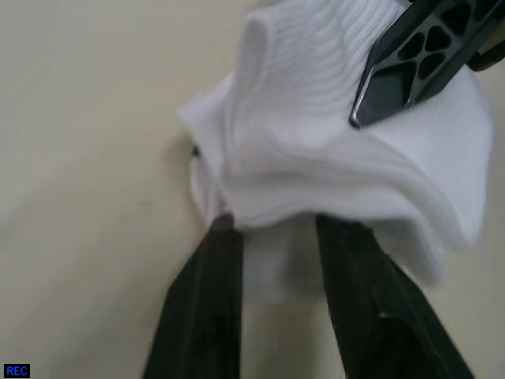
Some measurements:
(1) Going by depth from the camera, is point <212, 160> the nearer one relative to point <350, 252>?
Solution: nope
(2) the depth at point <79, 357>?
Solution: about 3.4 in
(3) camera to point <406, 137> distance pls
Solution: about 3.9 in
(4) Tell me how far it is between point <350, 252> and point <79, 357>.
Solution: about 3.1 in
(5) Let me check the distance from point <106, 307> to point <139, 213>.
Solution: about 1.3 in
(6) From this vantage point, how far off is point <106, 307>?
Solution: about 3.7 in
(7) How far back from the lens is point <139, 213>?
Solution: about 4.3 in
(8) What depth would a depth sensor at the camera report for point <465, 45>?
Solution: about 3.8 in
